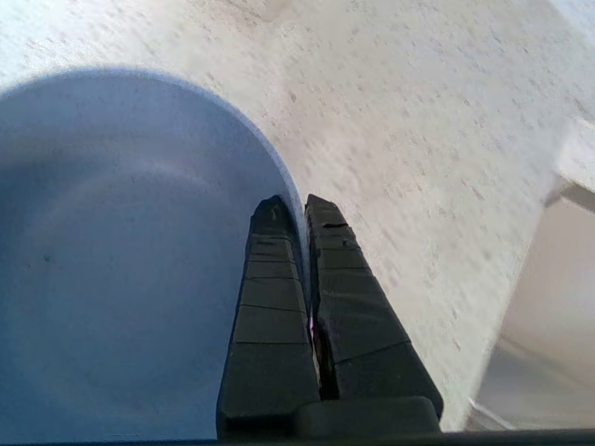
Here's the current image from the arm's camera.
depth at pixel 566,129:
24 centimeters
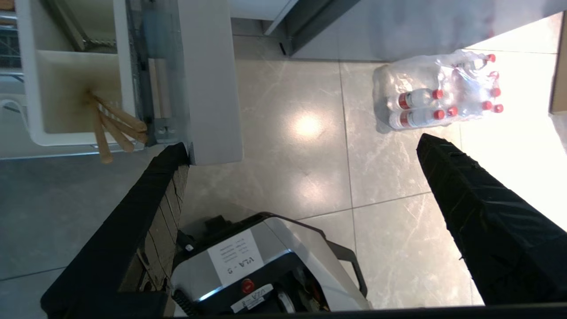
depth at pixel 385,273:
109 centimeters
